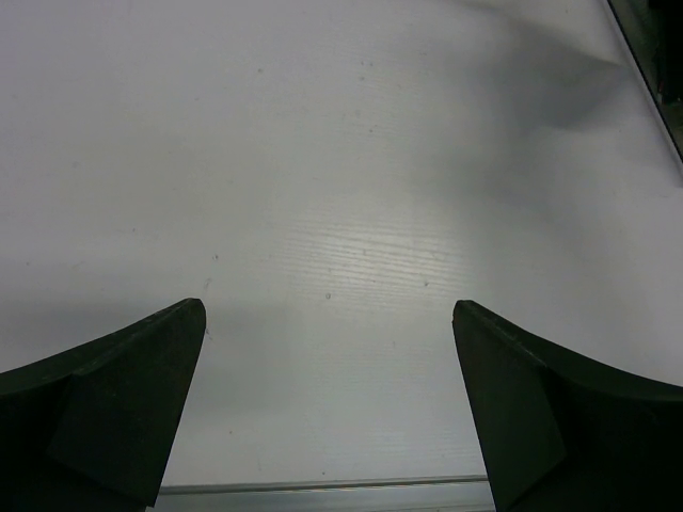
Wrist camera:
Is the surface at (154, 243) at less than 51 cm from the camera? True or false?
true

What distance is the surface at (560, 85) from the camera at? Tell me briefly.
Around 40.6 cm.

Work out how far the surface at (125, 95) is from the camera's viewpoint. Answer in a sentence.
The camera is 30.8 cm from the surface at (125, 95).

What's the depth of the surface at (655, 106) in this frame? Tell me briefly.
43.2 cm, roughly.

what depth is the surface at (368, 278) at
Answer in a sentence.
Its depth is about 34.6 cm.

